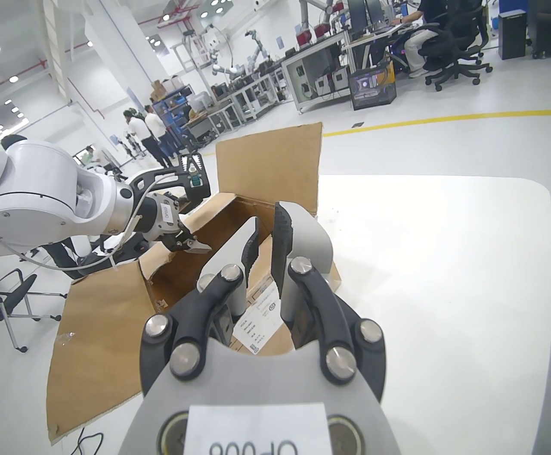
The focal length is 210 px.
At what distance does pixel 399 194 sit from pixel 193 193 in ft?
1.43

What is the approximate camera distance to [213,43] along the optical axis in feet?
16.36

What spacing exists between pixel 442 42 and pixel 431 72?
1.446ft

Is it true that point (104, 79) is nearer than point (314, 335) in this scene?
No

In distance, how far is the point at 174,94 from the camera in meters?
4.86

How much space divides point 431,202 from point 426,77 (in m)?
2.82

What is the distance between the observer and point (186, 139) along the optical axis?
194.34 inches

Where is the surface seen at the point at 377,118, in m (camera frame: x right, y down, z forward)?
(1.208, -1.107, 2.173)

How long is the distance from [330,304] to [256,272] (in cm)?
19.6

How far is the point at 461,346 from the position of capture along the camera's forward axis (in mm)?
232

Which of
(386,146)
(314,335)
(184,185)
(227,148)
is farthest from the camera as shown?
(386,146)

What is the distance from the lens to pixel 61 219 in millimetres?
208

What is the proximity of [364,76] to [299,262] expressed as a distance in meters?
3.02

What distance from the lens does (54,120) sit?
15.358 ft

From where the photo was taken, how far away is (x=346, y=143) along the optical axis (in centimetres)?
207.1

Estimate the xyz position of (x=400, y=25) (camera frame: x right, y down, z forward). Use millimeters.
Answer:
(1579, -2273, 2173)

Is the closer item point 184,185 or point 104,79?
point 184,185

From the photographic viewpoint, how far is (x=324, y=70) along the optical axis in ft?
9.95

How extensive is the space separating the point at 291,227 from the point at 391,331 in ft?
0.94

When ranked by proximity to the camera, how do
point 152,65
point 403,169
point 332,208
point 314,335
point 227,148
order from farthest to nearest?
point 152,65
point 403,169
point 332,208
point 227,148
point 314,335

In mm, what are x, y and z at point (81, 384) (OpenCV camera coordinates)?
(-193, 172, 197)

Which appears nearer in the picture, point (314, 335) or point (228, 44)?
point (314, 335)

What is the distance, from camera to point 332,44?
2.70 m
